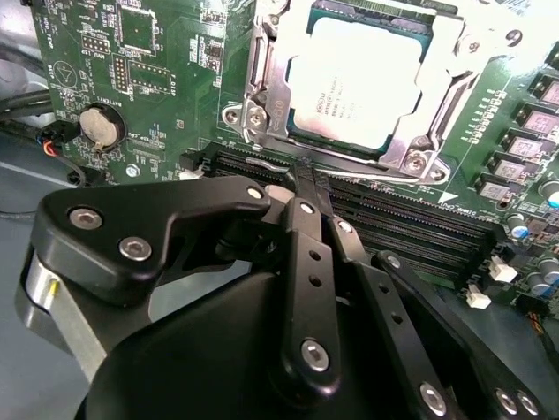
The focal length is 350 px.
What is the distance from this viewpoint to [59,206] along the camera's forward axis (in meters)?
0.07

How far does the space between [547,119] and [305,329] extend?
119 millimetres

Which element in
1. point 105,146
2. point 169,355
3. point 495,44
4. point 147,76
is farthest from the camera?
point 105,146

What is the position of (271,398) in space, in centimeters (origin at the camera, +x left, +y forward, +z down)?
(0.1, 6.0, 3.3)

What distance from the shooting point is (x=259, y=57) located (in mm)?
134

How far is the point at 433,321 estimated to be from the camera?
0.10 m

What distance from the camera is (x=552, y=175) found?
0.14 meters

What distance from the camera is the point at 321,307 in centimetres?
7.5

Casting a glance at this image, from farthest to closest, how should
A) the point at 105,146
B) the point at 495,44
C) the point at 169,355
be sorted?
the point at 105,146 → the point at 495,44 → the point at 169,355

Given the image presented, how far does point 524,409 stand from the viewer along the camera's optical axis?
0.08 meters

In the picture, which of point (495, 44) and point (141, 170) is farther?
point (141, 170)

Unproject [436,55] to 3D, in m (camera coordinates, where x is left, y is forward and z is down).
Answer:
(-0.054, 0.120, -0.053)

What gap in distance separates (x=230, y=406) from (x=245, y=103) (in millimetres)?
118

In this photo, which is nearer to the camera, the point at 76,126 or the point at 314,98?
the point at 314,98

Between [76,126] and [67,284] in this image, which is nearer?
[67,284]

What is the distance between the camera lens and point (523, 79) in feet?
0.40

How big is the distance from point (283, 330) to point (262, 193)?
0.06 metres

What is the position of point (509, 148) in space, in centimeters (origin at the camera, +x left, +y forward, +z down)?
(-8.7, 13.2, -2.3)

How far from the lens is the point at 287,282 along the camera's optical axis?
3.17 inches

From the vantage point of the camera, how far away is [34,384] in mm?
121

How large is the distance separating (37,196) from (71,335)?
0.507ft

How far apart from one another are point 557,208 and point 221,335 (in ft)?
0.51

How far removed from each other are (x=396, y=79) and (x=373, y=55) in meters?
0.01
